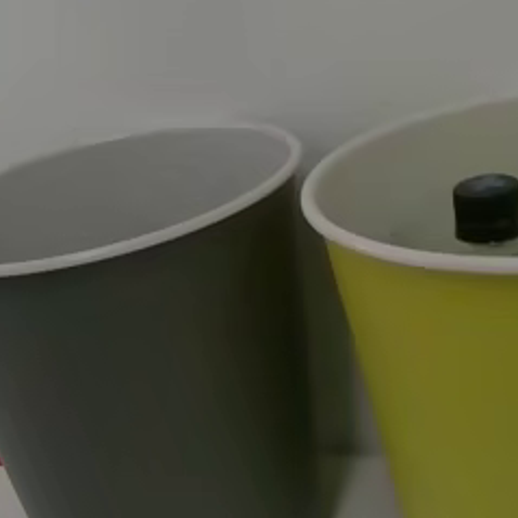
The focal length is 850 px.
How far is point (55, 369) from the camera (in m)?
0.362
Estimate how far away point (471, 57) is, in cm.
42.2
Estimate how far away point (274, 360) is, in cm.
40.6
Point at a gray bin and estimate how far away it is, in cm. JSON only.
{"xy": [141, 354], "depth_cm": 35.9}
